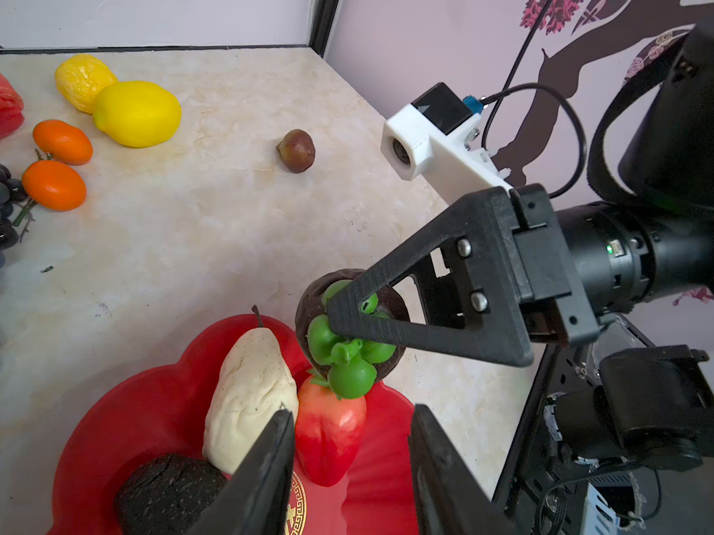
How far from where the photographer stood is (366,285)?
132mm

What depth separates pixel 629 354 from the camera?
0.304 metres

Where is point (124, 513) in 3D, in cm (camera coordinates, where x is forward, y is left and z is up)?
(16.6, 12.9, -12.7)

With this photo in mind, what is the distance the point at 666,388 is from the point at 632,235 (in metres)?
0.213

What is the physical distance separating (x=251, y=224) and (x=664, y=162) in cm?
34.1

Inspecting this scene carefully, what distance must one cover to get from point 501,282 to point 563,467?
34.0cm

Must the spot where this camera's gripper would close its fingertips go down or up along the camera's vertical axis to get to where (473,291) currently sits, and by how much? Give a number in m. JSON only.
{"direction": "up", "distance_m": 0.038}

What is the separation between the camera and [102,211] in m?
0.288

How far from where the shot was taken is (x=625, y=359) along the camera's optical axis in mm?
301

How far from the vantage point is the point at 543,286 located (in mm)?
120

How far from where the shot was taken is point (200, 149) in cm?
37.9

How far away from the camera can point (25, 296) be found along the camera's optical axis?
231mm

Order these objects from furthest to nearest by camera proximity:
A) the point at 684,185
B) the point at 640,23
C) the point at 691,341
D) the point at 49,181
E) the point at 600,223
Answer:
1. the point at 691,341
2. the point at 640,23
3. the point at 49,181
4. the point at 600,223
5. the point at 684,185

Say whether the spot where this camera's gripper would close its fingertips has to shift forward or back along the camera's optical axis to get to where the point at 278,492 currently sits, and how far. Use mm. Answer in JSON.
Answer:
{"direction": "back", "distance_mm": 17}

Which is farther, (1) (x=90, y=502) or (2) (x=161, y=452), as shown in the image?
(2) (x=161, y=452)

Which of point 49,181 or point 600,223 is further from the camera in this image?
point 49,181

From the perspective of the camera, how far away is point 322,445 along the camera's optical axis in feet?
0.741

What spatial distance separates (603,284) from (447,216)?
0.086m

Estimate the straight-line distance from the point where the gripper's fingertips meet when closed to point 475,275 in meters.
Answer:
0.072

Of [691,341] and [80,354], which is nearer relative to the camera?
[80,354]

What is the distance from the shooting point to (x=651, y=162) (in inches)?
5.37

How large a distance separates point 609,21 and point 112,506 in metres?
0.707

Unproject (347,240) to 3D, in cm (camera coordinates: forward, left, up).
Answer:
(40.2, 1.3, 3.4)

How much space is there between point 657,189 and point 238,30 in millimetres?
679

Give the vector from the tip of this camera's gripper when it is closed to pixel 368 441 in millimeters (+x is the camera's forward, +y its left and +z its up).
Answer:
(170, -13, -95)

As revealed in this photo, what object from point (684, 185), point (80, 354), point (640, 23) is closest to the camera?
point (684, 185)

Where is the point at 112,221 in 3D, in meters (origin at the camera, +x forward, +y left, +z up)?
(0.287, 0.243, 0.043)
